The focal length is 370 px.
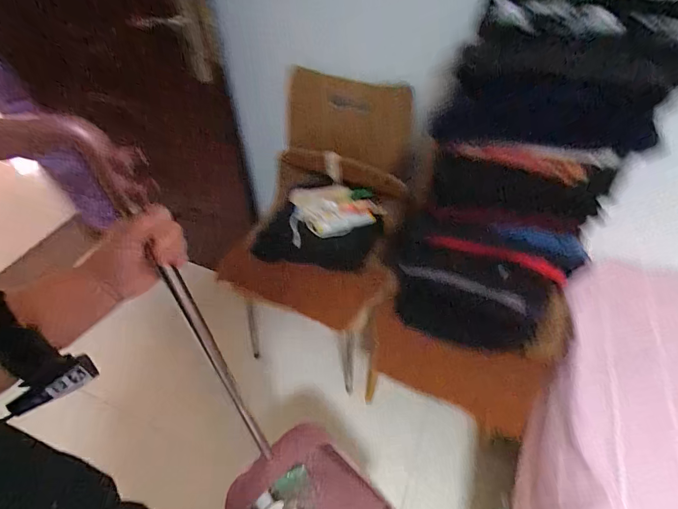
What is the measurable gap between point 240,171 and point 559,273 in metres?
0.863

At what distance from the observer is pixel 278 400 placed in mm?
1228

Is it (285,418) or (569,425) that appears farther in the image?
(285,418)

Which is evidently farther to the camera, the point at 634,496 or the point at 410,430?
the point at 410,430

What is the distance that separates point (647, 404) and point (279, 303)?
0.907 metres

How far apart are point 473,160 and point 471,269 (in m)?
0.258

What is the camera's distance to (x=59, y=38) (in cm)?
92.8

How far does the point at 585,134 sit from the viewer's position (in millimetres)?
620

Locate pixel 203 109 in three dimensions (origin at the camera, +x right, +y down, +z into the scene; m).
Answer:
(-0.358, -0.384, 0.978)

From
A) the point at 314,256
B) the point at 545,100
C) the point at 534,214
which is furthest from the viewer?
the point at 314,256

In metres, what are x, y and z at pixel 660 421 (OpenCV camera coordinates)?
(0.707, 0.367, 0.813)

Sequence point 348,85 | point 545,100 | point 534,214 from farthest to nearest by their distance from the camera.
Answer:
point 348,85, point 534,214, point 545,100

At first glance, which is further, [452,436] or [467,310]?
[452,436]

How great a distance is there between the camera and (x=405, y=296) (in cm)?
93.2

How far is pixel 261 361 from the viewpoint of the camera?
125.7 cm

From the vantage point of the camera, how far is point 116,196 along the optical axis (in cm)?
35.4

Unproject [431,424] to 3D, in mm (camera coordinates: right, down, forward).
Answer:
(269, 494, 1076)

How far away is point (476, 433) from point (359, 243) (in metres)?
0.614

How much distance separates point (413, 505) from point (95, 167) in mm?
1116

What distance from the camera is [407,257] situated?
0.876 meters

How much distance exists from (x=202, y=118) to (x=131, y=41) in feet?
0.722

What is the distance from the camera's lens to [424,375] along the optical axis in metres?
1.033

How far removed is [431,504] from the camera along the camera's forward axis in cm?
100.8
